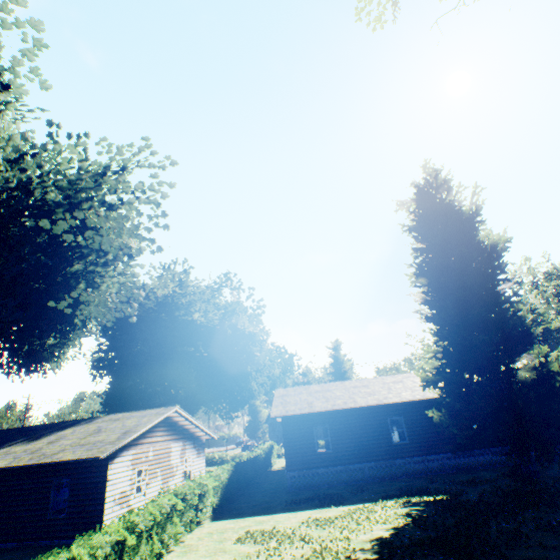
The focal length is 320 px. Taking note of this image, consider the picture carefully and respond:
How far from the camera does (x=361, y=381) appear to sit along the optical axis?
26.3 m

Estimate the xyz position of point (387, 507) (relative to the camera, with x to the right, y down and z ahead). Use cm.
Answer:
(486, 1029, 1409)

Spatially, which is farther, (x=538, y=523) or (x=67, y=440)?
(x=67, y=440)

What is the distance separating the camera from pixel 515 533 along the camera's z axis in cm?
972

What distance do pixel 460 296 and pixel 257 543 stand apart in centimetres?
1581

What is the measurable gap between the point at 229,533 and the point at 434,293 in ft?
54.7

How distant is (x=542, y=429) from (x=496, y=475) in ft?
12.1

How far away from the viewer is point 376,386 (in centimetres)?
2430

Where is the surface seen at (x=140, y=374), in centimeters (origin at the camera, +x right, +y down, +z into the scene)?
(-1552, 1062, 3607)

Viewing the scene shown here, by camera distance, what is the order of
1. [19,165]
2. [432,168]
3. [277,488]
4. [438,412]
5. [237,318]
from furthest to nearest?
[237,318]
[432,168]
[277,488]
[438,412]
[19,165]

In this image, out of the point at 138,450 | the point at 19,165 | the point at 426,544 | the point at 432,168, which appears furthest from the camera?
the point at 432,168

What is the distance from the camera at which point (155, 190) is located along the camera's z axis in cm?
1328

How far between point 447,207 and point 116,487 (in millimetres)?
24462

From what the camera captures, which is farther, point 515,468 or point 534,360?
point 534,360

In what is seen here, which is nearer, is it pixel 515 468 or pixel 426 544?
pixel 426 544

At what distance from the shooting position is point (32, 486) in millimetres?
16190

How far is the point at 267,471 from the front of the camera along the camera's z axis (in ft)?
98.0

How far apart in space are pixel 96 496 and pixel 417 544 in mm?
14220

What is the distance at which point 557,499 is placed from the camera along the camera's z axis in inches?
490

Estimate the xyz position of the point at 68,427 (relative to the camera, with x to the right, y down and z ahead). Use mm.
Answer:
(-13564, 9520, 20779)

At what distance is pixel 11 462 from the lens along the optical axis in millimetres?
15927

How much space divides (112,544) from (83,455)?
7.94 m

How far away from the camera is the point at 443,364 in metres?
18.4
